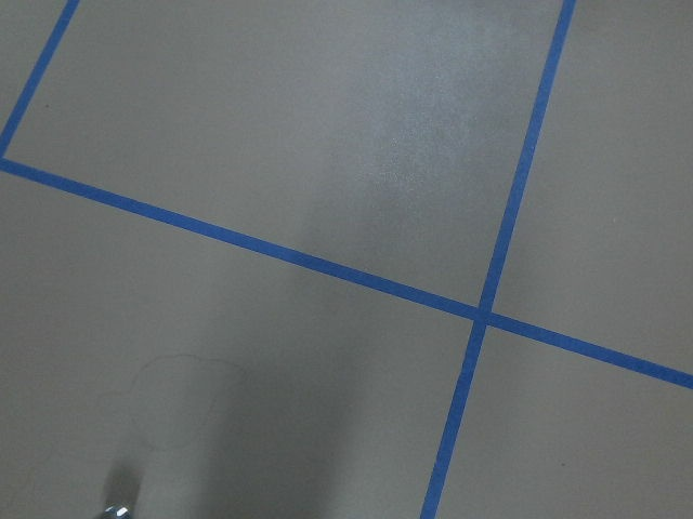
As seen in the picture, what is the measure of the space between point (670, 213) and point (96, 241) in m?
0.446

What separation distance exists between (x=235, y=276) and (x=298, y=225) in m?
0.062

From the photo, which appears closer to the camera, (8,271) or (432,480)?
(432,480)

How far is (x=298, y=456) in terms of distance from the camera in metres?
0.355

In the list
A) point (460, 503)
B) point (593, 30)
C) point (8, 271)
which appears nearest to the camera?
point (460, 503)

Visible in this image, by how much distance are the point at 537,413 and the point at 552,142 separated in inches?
8.32

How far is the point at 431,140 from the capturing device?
401 mm

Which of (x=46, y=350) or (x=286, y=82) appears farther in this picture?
(x=286, y=82)

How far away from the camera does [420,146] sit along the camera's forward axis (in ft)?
1.312

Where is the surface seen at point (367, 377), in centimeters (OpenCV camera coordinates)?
(1.5, 8.8, 36.5)

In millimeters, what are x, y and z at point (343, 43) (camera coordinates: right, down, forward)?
(-2, -179, 417)

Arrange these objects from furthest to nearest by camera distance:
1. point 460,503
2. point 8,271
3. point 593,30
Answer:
1. point 593,30
2. point 8,271
3. point 460,503

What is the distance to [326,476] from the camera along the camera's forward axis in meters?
0.352

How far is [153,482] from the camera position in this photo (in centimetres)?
35.2

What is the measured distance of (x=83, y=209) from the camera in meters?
0.390

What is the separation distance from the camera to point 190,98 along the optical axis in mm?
408

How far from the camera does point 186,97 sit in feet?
1.339

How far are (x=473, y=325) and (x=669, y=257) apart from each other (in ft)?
0.530

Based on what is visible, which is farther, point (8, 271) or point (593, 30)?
point (593, 30)

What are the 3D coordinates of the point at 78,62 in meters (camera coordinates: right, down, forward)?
(-0.223, -0.163, 0.414)

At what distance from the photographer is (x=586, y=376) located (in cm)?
36.5

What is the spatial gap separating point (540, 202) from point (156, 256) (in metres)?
0.301

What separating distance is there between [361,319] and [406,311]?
35 millimetres
